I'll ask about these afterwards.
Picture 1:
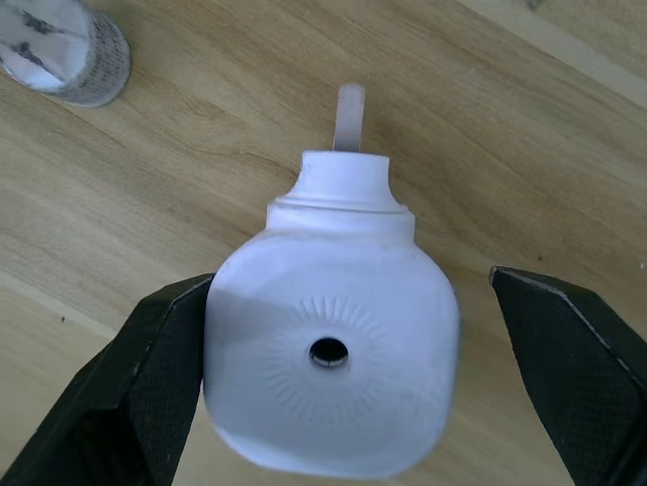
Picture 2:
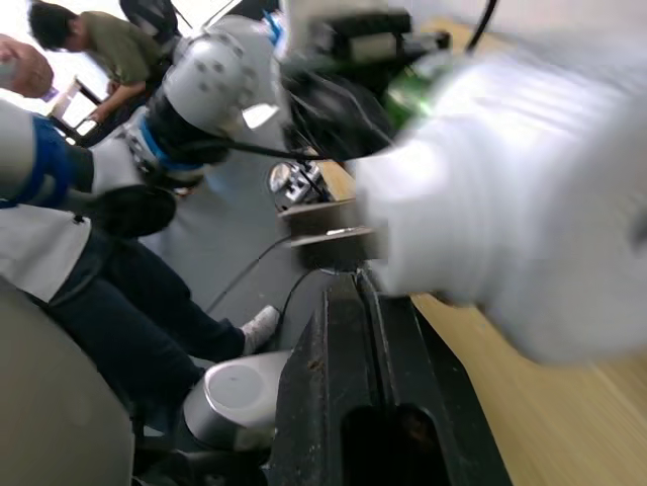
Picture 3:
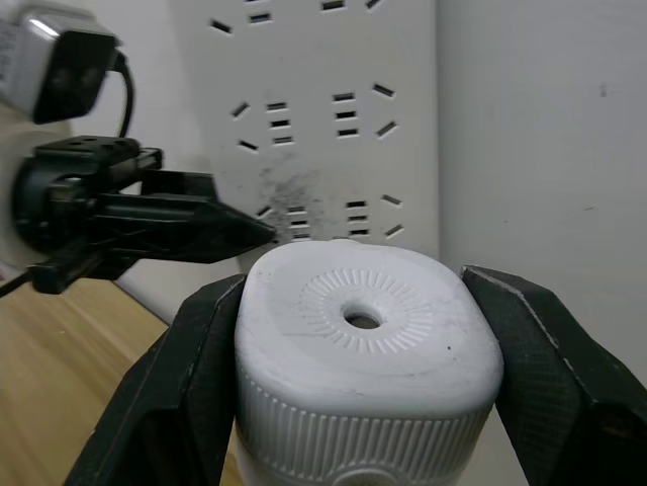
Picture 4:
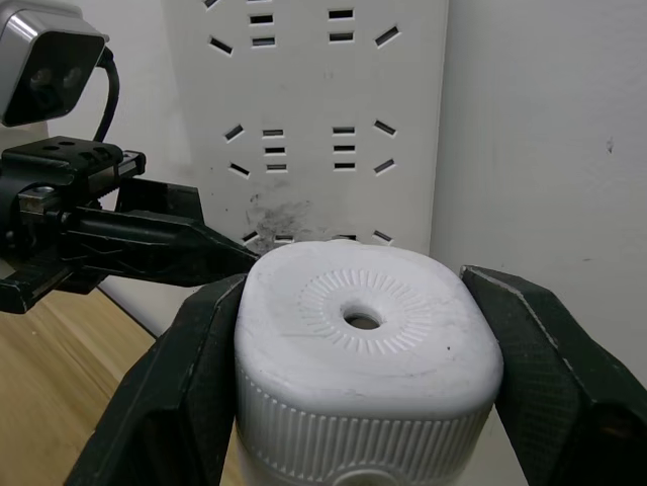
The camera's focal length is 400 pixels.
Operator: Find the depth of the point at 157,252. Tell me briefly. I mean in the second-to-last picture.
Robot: 161 mm.
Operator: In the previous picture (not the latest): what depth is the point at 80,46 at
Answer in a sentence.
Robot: Its depth is about 145 mm.
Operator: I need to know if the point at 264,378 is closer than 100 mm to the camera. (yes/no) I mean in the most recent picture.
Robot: yes
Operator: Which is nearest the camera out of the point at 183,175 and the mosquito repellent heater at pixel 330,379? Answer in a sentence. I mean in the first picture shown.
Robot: That's the mosquito repellent heater at pixel 330,379.
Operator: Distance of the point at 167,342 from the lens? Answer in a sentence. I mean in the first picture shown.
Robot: The camera is 71 mm from the point at 167,342.
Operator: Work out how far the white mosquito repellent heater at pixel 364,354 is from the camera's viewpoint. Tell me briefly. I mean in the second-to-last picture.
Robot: Looks like 75 mm.
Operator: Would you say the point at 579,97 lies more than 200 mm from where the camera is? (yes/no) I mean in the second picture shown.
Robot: no
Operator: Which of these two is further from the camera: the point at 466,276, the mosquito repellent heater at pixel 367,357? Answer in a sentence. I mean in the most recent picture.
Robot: My answer is the point at 466,276.
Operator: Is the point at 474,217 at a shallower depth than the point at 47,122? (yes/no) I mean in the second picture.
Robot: yes
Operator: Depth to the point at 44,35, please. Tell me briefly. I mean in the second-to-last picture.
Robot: 132 mm.
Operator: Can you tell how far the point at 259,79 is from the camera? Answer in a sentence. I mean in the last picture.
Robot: The camera is 121 mm from the point at 259,79.
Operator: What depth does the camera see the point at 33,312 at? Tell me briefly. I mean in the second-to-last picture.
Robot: 474 mm.
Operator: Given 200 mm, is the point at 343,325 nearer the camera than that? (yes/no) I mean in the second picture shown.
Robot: yes
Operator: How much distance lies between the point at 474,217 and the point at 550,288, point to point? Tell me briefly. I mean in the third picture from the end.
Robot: ~17 mm
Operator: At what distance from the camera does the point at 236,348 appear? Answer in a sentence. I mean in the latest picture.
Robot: The point at 236,348 sits about 77 mm away.
